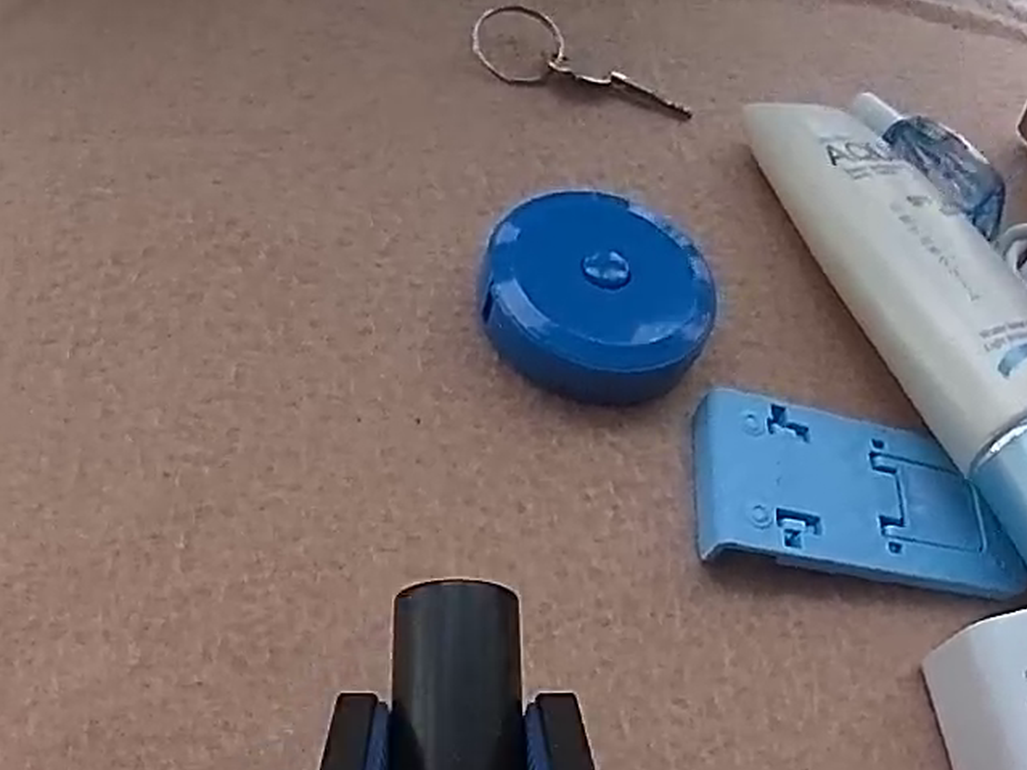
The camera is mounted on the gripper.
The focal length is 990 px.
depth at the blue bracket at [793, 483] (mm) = 182
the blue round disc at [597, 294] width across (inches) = 1.9
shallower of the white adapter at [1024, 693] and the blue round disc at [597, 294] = white adapter
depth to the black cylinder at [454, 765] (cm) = 11.0
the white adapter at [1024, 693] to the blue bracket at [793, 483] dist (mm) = 60
